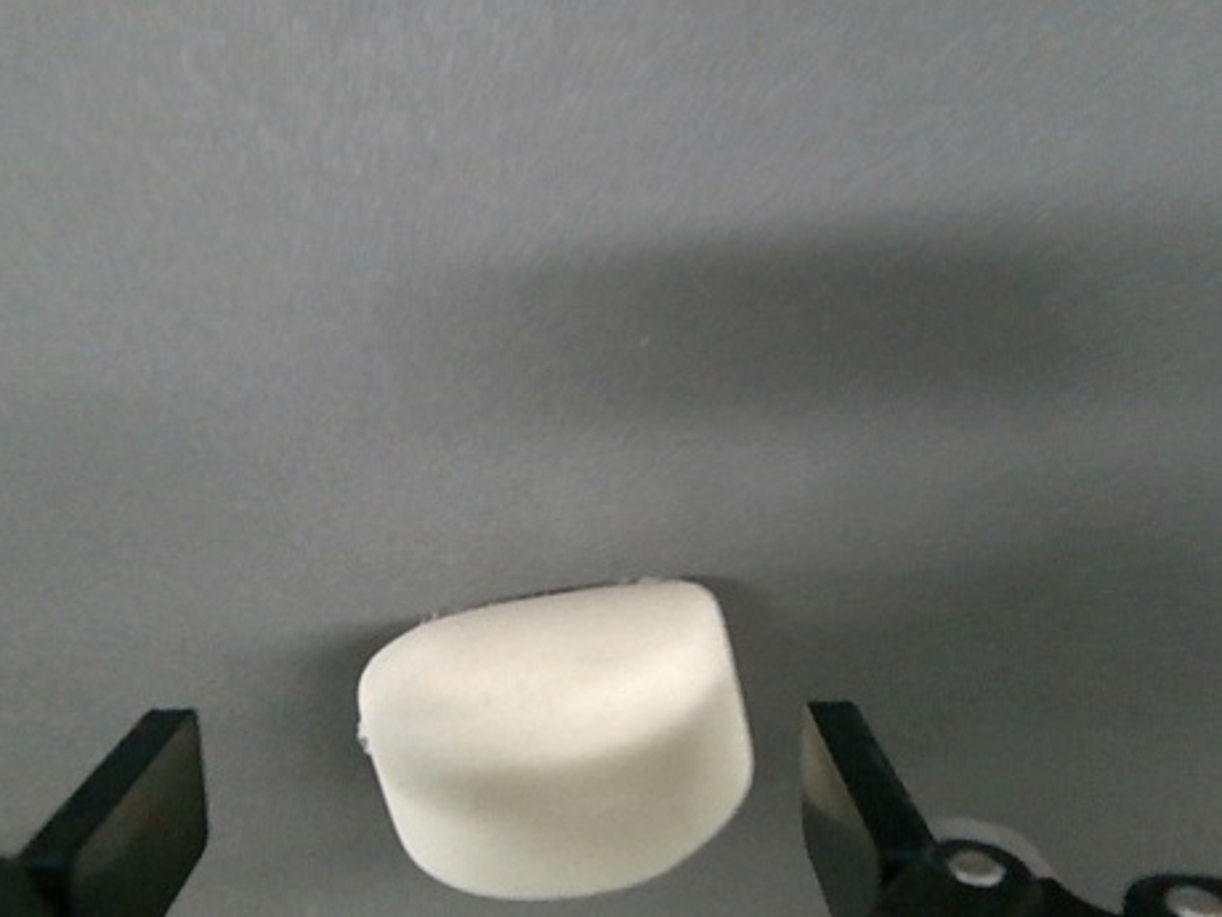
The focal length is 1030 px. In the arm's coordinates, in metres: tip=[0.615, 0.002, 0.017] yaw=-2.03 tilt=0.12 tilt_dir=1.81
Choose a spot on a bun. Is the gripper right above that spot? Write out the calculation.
Bun: pixel (559, 737)
Spot straight below the gripper: (506, 773)
Offset right in the picture ≈ 0.009 m
Offset up in the picture ≈ 0.008 m
Picture right, in the arm's axes = (cos(yaw), sin(yaw)) = (cos(-2.03), sin(-2.03)) = (-0.443, -0.896)
Picture up, in the arm's axes = (-sin(yaw), cos(yaw)) = (0.896, -0.443)
Move = offset right × picture right + offset up × picture up = 0.009 × (-0.443, -0.896) + 0.008 × (0.896, -0.443) = (0.003, -0.012) m
Target = tip + move = (0.615, 0.002) + (0.003, -0.012) = (0.618, -0.010) m
Length of the move = √(0.003² + (-0.012)²) = 0.012 m
Lined up (within 0.02 m)? 0.012 < 0.02, so yes
